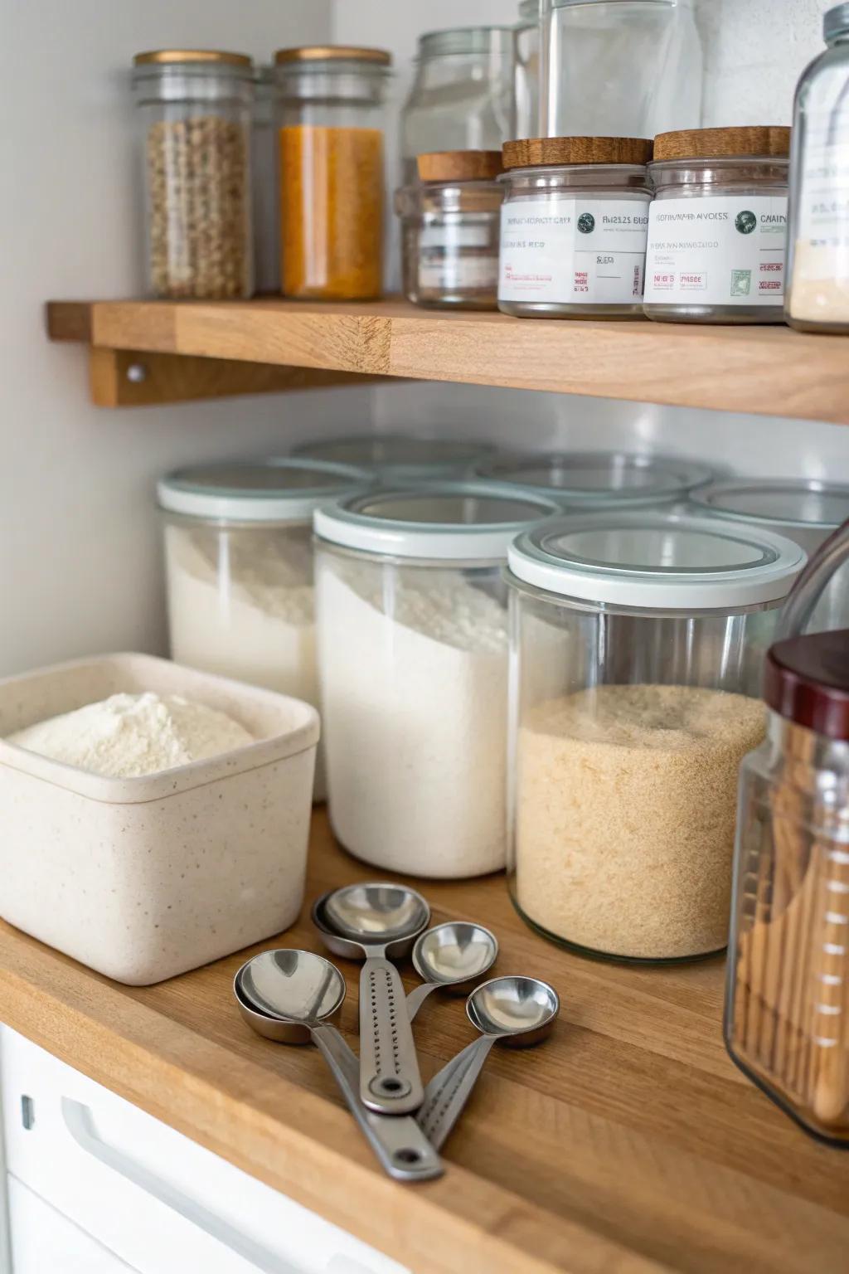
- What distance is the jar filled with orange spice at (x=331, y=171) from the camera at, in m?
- About 1.018 m
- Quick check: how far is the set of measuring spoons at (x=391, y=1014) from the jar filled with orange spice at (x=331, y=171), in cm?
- About 45.2 cm
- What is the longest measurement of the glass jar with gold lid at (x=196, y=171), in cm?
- About 13.1 cm
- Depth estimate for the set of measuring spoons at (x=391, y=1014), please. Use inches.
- About 32.2 in
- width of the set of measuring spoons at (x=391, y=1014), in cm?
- About 10.4 cm
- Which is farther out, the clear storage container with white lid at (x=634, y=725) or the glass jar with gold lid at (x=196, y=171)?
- The glass jar with gold lid
